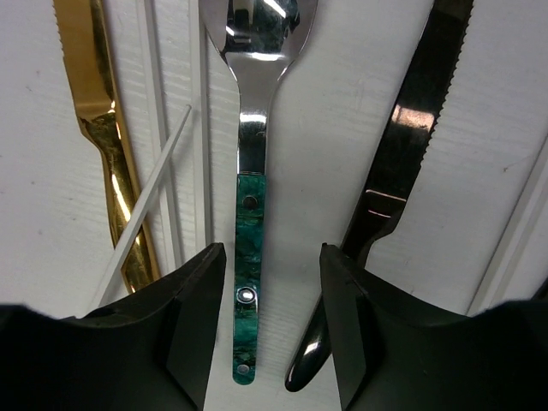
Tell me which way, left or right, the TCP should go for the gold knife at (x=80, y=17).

left

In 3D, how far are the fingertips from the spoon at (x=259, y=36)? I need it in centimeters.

8.7

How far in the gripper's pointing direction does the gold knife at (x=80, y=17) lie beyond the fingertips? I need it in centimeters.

5.6

